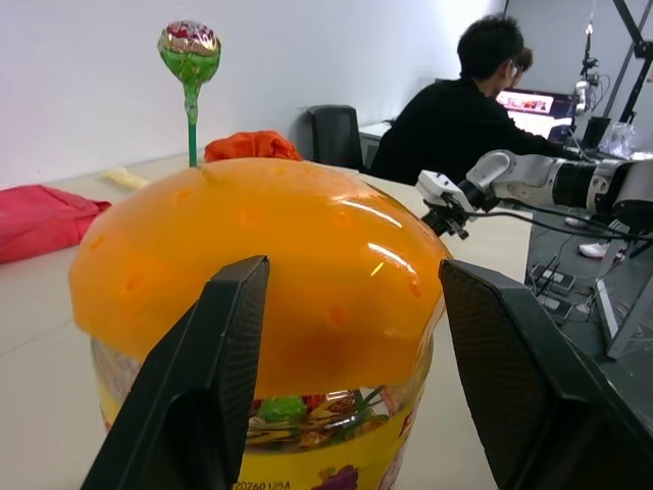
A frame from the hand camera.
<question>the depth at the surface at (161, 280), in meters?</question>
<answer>0.107 m</answer>
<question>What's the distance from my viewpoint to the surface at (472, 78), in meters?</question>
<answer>1.112 m</answer>
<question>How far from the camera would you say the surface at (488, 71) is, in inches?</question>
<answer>42.9 in</answer>
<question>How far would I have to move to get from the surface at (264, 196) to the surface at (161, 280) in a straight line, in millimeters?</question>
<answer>39 mm</answer>
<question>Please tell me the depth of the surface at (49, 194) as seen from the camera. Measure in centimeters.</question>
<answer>60.8 cm</answer>
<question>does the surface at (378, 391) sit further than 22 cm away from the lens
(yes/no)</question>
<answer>No</answer>
